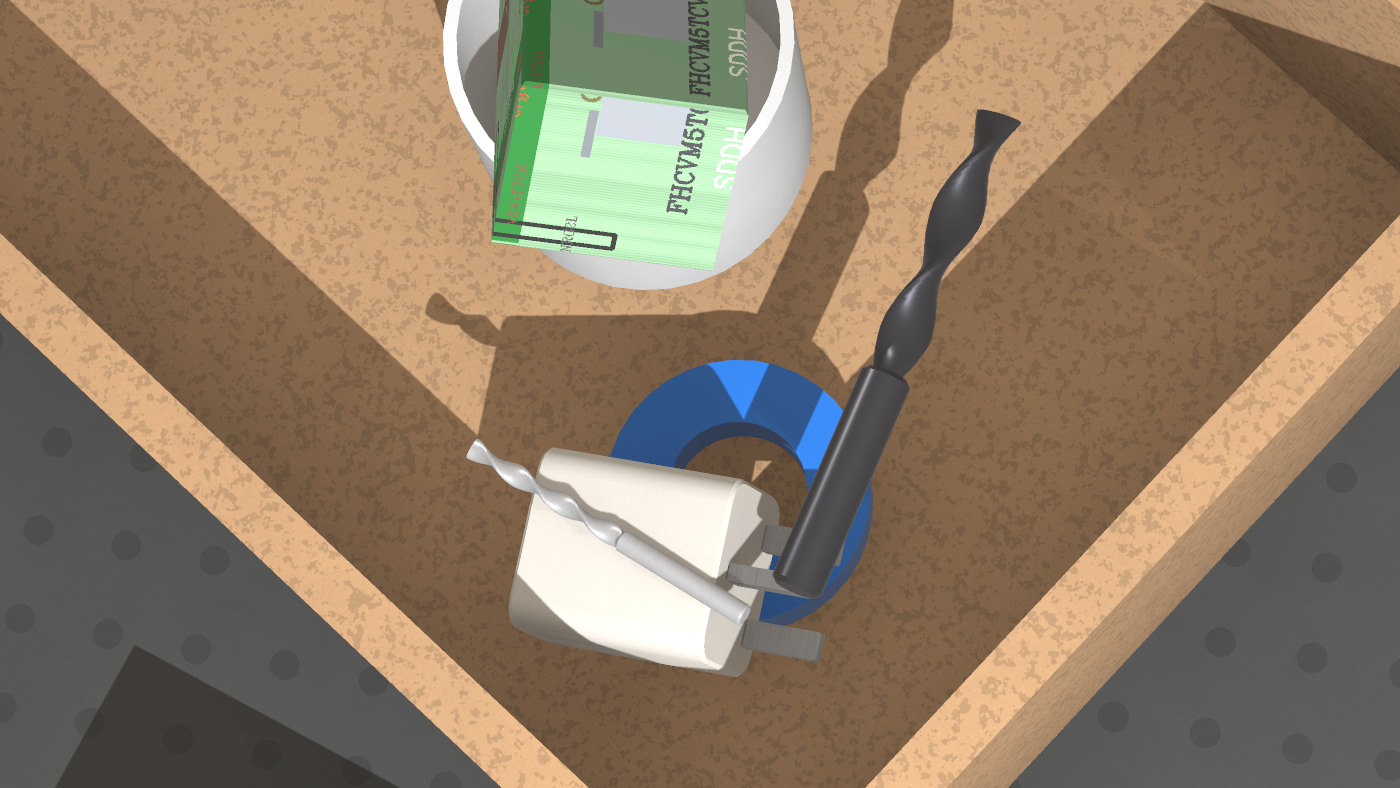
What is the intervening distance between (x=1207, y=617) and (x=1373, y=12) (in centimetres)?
15.9

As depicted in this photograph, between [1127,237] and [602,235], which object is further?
[1127,237]

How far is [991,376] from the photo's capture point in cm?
112.6

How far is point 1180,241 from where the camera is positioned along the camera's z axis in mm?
1128

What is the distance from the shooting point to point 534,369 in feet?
3.719

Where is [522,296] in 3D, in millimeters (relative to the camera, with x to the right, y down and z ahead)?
(-42, -23, 1137)

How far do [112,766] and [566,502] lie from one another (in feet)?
0.452

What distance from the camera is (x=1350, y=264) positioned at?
3.689 feet

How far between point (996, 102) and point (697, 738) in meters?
0.166

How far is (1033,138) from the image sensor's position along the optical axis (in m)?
1.135

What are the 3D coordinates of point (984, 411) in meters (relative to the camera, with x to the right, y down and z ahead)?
(0.066, 0.004, 1.124)

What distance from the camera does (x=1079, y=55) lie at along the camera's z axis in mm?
1138

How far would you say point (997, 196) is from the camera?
1.133 meters

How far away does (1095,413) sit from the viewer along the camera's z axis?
44.18 inches

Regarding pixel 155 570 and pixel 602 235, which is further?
pixel 155 570

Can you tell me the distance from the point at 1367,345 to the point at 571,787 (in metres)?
0.192
